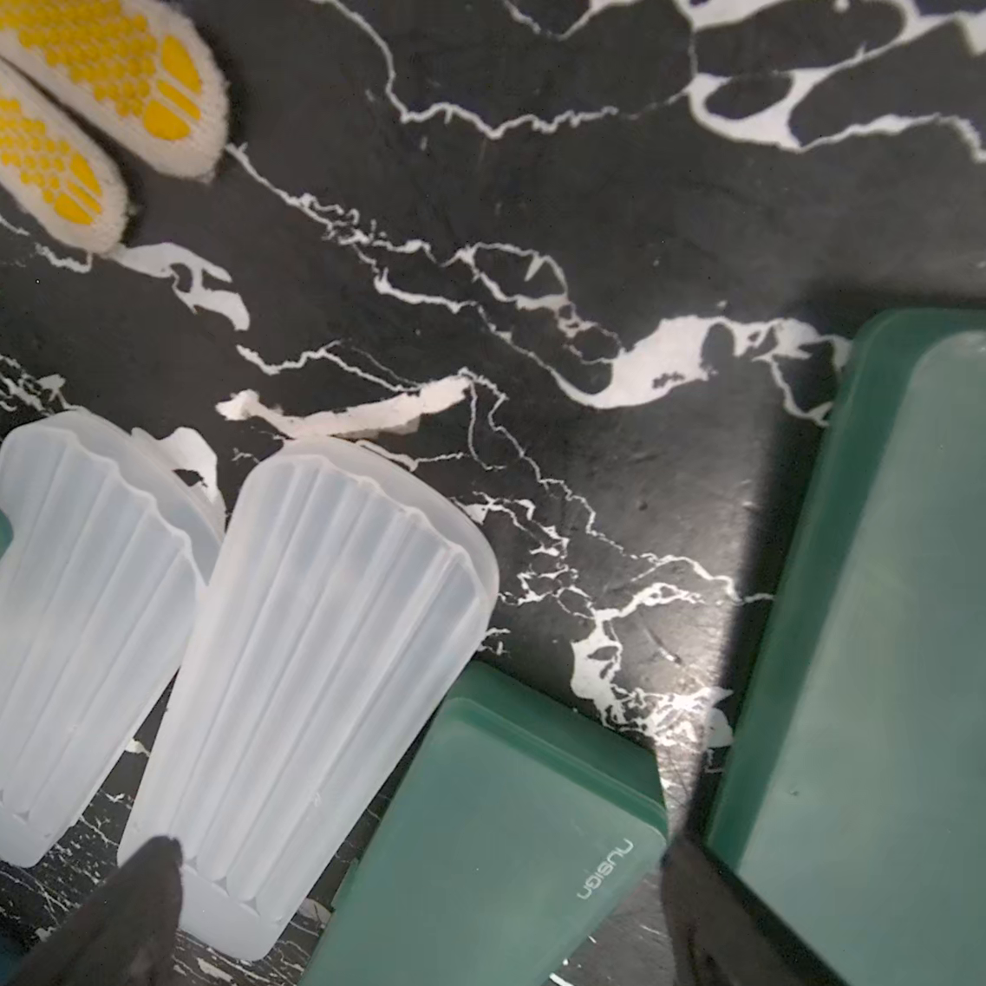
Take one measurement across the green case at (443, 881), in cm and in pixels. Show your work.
Physical size ≈ 6.9 cm
Opposite edges: (371, 842), (571, 951)
Apparent size = sqrt((571 - 371)^2 + (951 - 842)^2) = 228 px
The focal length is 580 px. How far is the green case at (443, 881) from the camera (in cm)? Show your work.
Distance = focal length * physical size / apparent size = 580 * 6.9 / 228 = 17.6 cm
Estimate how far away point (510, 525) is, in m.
0.159
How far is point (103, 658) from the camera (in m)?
0.214
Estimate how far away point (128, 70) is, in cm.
13.5
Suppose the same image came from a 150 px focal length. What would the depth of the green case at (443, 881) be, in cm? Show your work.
Distance = focal length * physical size / apparent size = 150 * 6.9 / 228 = 4.5 cm
